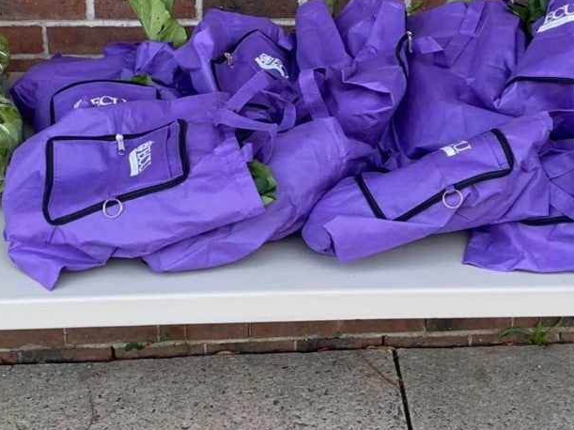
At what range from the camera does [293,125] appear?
1888mm

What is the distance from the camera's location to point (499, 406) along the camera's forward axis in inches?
107

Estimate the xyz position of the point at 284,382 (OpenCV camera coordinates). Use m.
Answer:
(-0.01, 0.46, 2.82)

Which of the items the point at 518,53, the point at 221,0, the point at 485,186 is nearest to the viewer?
the point at 485,186

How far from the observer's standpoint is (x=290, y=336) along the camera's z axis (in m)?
2.94

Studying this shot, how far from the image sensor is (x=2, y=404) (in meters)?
2.74

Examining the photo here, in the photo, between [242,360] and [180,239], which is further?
[242,360]

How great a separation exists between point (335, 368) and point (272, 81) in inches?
46.3

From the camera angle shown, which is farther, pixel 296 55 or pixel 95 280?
pixel 296 55

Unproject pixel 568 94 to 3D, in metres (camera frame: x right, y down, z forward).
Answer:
(0.52, -0.22, 1.86)

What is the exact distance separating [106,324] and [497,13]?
1.03 metres

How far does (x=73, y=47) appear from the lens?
2.52 metres

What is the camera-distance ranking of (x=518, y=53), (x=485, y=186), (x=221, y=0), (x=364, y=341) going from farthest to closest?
(x=364, y=341)
(x=221, y=0)
(x=518, y=53)
(x=485, y=186)

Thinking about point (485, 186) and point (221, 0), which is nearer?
point (485, 186)

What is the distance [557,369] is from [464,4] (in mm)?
1225

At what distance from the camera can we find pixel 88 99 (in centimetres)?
197

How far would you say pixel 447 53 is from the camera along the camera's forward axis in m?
2.07

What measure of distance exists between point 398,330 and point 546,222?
1.28 metres

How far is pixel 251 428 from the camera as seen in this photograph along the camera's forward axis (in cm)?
265

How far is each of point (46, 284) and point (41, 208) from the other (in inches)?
4.9

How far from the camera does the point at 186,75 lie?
2.10 meters

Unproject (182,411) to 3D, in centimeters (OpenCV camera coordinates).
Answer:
(-27, 51, 270)

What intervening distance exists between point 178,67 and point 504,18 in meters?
0.68
